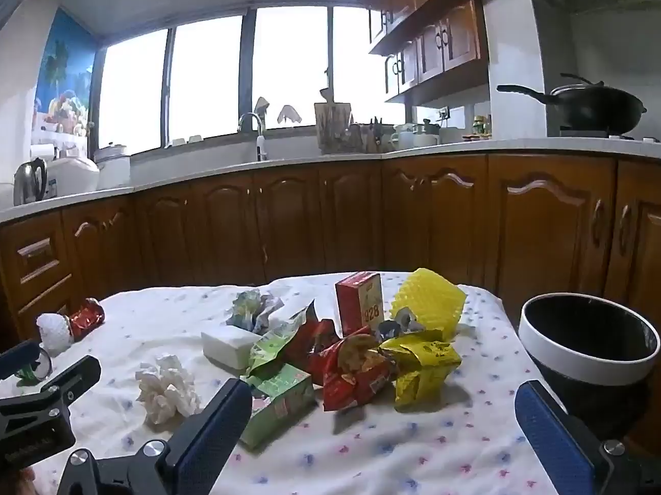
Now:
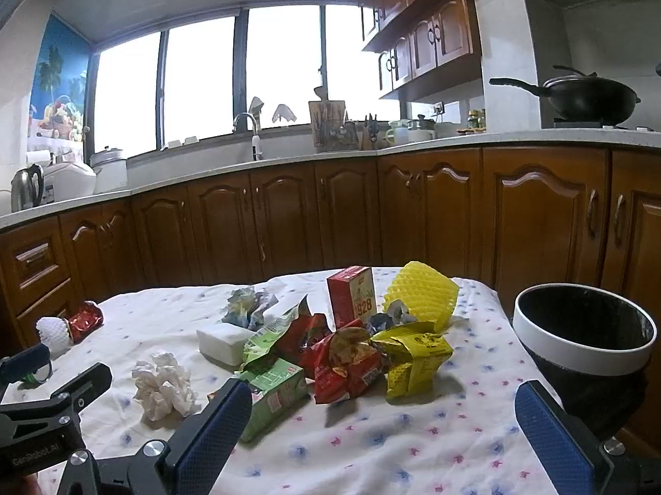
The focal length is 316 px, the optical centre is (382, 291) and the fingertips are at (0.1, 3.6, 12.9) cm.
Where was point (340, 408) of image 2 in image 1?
[348, 415]
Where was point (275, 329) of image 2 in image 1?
[282, 333]
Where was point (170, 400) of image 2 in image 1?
[174, 404]
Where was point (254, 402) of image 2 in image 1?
[259, 407]
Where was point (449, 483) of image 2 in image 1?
[457, 492]
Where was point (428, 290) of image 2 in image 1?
[435, 298]
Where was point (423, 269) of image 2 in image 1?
[431, 276]
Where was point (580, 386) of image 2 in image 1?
[585, 395]
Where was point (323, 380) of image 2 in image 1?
[331, 387]
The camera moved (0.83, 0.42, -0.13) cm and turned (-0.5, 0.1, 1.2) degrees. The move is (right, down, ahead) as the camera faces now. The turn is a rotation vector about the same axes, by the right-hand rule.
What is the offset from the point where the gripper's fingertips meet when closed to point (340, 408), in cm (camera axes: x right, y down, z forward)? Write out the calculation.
In image 1: (348, 415)
Lens distortion: small
Corrected for the turn = (348, 415) rotated by (0.5, -0.1, -1.2) degrees = (350, 413)
Shift in x = 350 − 340 = 10 px
Pixels from centre = 350 − 382 = -32 px
Depth = (focal length × move right − pixels from centre × move ahead) ÷ shift = (316 × 0.83 − (-32) × (-0.13)) ÷ 10 = (262.28 − 4.16) ÷ 10 = 258.12 ÷ 10 = 25.8 cm
Right of the camera ≈ -3.6 cm
Down from the camera ≈ 10.1 cm
From the fingertips = (right, down, depth) − fingertips = (-3.6, 10.1, 25.8) − (0.1, 3.6, 12.9) = (-3.7, 6.5, 12.9) cm
Between the fingers? no
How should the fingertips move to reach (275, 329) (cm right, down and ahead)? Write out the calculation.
In image 1: (282, 333)
Lens distortion: small
Corrected for the turn = (282, 333) rotated by (0.5, -0.1, -1.2) degrees = (282, 332)
Shift in x = 282 − 275 = 7 px, too small to triangulate
Depth by eye ≈ 33.6 cm
Right of the camera ≈ -11.9 cm
Down from the camera ≈ 4.1 cm
From the fingertips = (right, down, depth) − fingertips = (-11.9, 4.1, 33.6) − (0.1, 3.6, 12.9) = (-12.0, 0.5, 20.7) cm
Between the fingers? no
